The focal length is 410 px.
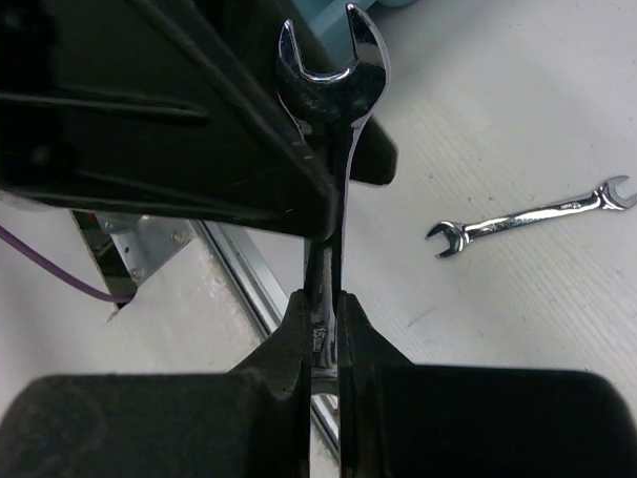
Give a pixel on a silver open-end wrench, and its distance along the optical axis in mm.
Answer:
(341, 99), 106 mm

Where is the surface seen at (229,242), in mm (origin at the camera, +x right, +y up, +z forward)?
(-84, -3, 397)

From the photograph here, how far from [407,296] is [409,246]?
0.041 m

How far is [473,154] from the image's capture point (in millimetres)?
326

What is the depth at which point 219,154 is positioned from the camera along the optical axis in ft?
0.316

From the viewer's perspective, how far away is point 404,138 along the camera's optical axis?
348 mm

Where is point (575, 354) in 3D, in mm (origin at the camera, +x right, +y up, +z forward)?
(181, -81, 284)

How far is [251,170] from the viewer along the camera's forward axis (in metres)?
0.095

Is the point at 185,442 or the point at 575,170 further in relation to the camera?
the point at 575,170

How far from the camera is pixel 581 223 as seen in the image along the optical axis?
29.2 cm

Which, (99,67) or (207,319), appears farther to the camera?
(207,319)

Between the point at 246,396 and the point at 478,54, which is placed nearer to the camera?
the point at 246,396

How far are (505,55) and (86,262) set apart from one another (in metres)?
0.460

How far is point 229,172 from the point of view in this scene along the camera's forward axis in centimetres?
9.7

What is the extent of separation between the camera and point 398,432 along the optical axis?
0.104ft

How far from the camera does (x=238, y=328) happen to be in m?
0.377

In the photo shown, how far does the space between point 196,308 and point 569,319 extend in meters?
0.315

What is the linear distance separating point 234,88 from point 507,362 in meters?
0.290
